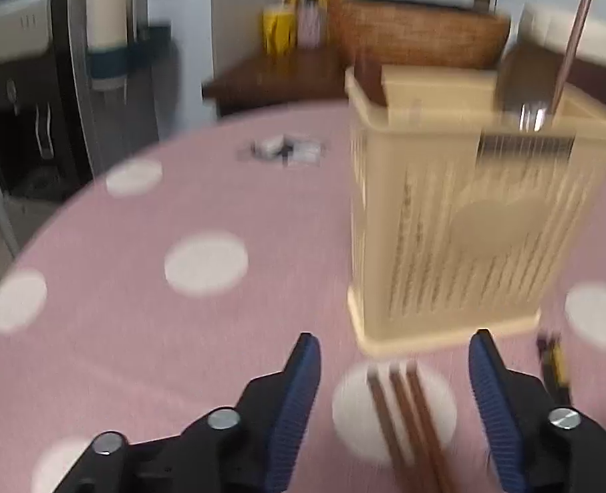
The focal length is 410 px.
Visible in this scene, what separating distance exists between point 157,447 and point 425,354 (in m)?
0.199

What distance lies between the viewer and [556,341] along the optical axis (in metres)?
0.236

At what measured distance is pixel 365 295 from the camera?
221 millimetres

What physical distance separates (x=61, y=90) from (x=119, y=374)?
0.553 m

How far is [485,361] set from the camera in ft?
0.309

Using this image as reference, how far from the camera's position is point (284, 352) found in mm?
255

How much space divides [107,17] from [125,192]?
1.142 ft

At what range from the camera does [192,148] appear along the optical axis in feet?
1.624

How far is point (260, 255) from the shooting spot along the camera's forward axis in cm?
33.1

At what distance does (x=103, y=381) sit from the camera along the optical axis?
0.239m

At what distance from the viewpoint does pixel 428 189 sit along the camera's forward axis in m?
0.172

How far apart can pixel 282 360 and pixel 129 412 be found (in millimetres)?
105

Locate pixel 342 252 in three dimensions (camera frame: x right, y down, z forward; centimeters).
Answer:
(3.2, 0.5, 32.9)

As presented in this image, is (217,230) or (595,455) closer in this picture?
(595,455)

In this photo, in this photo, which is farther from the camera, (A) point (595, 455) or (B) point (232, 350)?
(B) point (232, 350)

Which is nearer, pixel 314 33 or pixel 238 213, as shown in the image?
pixel 238 213

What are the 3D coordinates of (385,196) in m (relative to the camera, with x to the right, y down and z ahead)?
(0.035, -0.021, 0.172)

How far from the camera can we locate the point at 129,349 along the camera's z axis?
0.259m

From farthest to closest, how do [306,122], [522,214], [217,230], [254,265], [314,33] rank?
[314,33]
[306,122]
[217,230]
[254,265]
[522,214]

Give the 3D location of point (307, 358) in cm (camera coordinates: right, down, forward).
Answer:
(0.0, 3.0, 10.8)

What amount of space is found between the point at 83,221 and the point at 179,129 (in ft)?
1.824

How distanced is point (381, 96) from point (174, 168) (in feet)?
1.065

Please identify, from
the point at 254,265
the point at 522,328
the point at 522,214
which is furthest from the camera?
the point at 254,265
